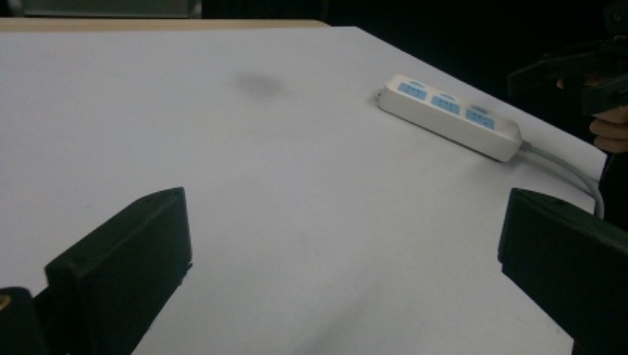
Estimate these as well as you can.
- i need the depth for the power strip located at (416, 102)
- 14.7 inches
